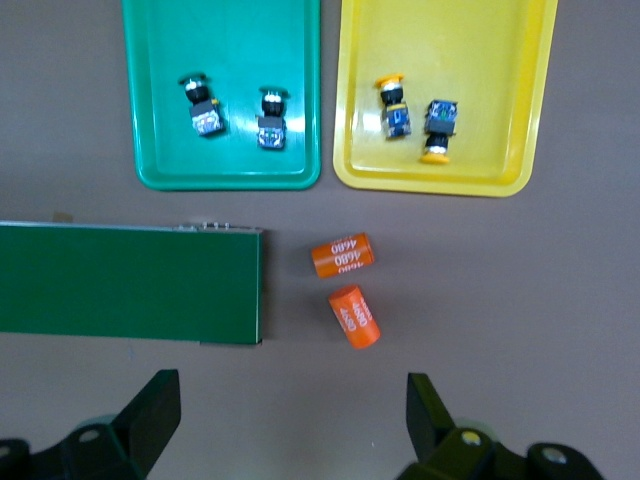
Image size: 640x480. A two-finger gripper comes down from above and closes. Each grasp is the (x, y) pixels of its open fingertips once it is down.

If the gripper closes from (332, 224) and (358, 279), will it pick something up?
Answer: Yes

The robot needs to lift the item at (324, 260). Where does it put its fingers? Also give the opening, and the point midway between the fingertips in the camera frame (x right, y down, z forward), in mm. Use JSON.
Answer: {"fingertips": [[335, 232], [349, 274]], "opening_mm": 63, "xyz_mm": [28, 17, 552]}

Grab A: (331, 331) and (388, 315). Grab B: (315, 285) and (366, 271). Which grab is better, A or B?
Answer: A

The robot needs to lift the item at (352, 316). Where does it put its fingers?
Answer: [[335, 323], [375, 305]]

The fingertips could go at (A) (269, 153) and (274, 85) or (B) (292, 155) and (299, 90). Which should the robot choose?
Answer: A

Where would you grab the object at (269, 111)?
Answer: [[251, 120], [292, 120]]

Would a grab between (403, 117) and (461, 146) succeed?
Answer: No

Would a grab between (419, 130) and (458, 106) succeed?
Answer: Yes

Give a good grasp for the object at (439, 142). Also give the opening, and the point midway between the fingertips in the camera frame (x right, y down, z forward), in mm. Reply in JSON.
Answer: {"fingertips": [[415, 132], [459, 134]], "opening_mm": 59, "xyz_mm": [156, -147, 522]}

